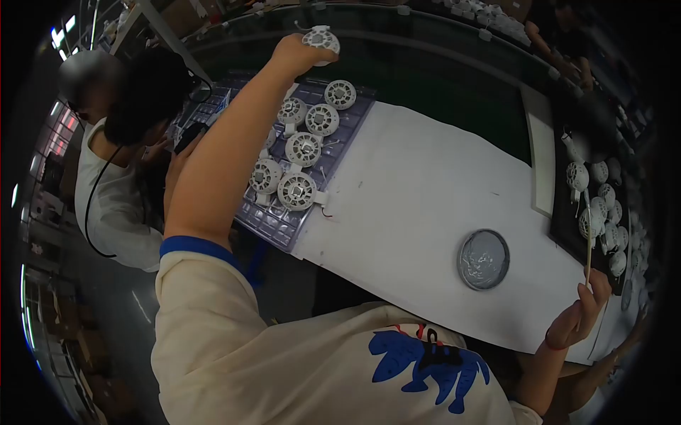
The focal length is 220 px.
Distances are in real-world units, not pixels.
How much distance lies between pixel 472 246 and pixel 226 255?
346 millimetres

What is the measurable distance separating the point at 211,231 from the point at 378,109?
1.251 feet

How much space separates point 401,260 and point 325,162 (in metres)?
0.221

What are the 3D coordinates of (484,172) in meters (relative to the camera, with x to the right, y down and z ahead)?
(0.281, -0.072, 0.334)

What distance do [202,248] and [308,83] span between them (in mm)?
454

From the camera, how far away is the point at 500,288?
0.856 ft

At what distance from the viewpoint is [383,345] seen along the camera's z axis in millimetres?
192

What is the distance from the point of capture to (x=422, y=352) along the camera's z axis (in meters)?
0.193

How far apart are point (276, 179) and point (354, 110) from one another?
8.67 inches

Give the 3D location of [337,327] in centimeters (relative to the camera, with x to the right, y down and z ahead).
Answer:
(0.4, 14.0, 23.4)

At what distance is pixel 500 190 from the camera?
12.42 inches

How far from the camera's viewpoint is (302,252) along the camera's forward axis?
37.2 cm

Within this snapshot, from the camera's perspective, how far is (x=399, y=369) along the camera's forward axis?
0.569 ft

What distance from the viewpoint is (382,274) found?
332 mm

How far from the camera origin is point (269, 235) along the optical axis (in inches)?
14.98

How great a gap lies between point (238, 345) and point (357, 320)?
18.1cm

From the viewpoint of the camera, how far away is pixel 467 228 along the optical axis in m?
0.305

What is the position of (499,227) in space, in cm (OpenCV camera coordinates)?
(28.3, 2.8, 29.4)
